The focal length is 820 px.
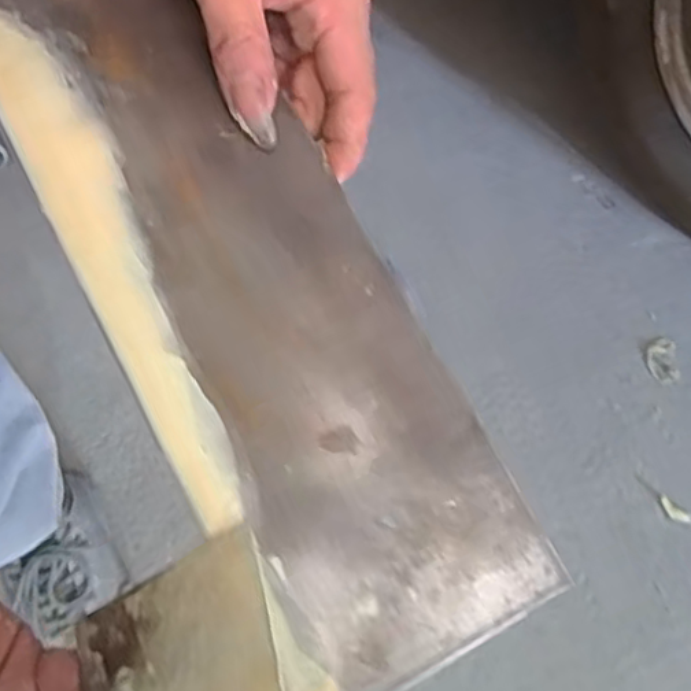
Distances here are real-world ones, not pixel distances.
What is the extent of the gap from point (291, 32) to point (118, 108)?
0.071m

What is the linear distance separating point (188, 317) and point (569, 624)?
0.570 metres

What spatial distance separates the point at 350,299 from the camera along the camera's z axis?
289mm

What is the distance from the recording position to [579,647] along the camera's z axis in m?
0.724

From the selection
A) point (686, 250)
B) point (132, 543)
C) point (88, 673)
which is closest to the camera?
point (88, 673)

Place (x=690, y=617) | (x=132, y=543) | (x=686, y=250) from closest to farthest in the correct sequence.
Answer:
(x=690, y=617), (x=132, y=543), (x=686, y=250)

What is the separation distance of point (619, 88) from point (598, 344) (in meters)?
0.269

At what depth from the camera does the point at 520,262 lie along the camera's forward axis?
944 millimetres

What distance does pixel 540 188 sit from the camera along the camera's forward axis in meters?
0.982

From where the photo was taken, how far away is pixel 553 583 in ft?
0.904

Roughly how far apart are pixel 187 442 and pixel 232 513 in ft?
0.092

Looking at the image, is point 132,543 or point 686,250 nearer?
point 132,543

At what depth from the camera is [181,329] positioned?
11.18 inches

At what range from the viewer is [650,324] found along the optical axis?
894 mm

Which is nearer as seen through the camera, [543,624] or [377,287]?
[377,287]

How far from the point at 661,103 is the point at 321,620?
0.726m

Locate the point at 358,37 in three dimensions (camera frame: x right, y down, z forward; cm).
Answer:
(0.5, -11.1, 29.0)

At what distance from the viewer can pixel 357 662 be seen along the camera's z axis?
266mm

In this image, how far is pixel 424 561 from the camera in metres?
0.274

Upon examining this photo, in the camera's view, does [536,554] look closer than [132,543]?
Yes

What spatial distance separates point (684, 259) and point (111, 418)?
2.167 feet

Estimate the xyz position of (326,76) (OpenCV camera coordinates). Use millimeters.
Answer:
(-7, -100, 297)

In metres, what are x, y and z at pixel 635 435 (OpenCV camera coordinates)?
(0.284, 0.087, 0.820)
